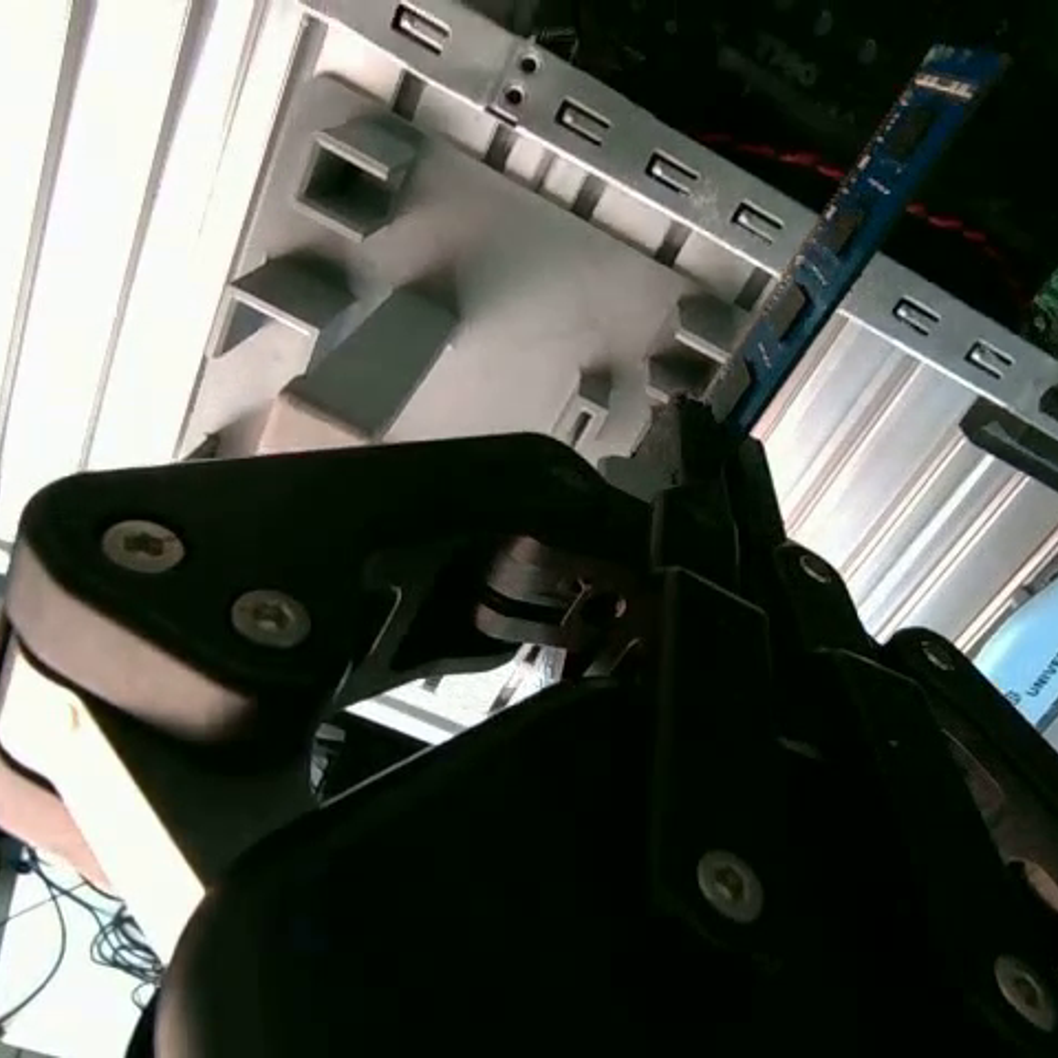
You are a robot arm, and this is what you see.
Whats the length of the ram
approx. 7 centimetres
what depth is the ram at
approx. 15 centimetres
